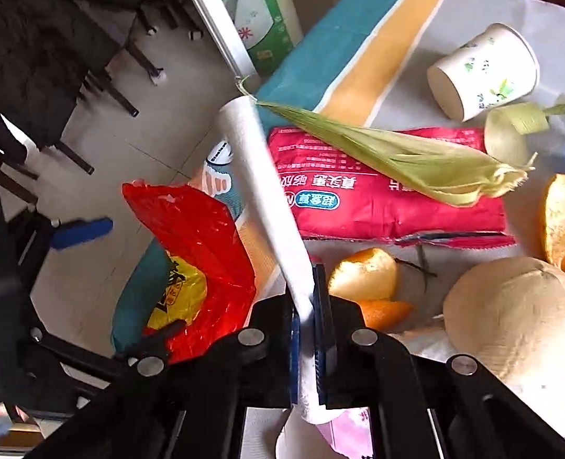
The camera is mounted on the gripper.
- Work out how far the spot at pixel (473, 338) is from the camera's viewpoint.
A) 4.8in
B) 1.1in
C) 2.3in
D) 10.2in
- A
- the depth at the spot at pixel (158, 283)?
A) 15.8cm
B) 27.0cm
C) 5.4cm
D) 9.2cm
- B
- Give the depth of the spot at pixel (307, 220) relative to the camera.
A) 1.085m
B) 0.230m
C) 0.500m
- B
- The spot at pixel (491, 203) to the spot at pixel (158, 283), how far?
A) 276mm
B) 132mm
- A
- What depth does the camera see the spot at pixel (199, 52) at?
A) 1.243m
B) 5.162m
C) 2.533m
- A
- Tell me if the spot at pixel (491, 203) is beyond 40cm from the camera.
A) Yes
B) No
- B
